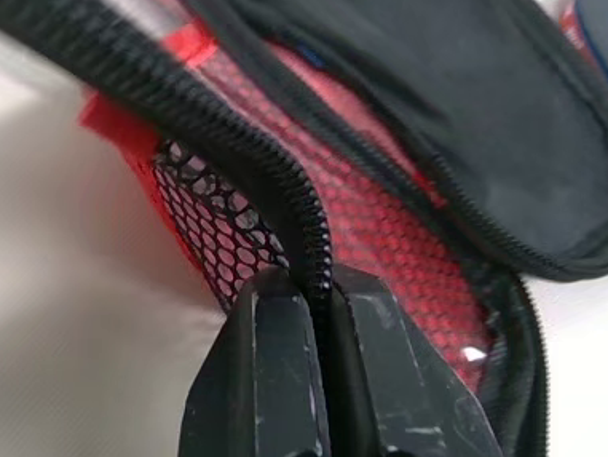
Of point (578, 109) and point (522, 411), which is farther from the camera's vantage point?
point (578, 109)

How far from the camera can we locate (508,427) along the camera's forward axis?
0.15 metres

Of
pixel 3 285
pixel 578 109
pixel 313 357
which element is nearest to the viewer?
pixel 313 357

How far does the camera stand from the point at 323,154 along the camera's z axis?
15.3 centimetres

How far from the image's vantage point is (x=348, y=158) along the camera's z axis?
0.510 feet

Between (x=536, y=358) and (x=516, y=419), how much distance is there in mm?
18

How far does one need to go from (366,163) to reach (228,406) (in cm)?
10.3

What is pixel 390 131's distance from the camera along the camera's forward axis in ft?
0.56

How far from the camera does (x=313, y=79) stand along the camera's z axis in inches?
6.53

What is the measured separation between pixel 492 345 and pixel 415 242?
0.03 metres

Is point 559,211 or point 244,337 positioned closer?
point 244,337

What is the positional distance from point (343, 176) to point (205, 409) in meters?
0.10

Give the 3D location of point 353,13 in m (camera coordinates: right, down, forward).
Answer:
(0.015, -0.066, 0.195)

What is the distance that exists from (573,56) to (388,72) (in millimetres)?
109

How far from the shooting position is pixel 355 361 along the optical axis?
0.07 metres

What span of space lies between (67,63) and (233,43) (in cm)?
9.4

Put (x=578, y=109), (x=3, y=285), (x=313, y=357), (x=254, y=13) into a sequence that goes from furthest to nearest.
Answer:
(x=578, y=109) → (x=254, y=13) → (x=3, y=285) → (x=313, y=357)

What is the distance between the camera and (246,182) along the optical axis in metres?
0.08

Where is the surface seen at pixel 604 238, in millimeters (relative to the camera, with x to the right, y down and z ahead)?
(90, 3, 195)

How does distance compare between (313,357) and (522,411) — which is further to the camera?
(522,411)

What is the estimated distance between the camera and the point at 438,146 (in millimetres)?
178

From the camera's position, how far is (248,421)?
6.1cm

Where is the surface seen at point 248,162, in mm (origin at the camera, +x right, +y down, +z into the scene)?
(-7, -8, 73)
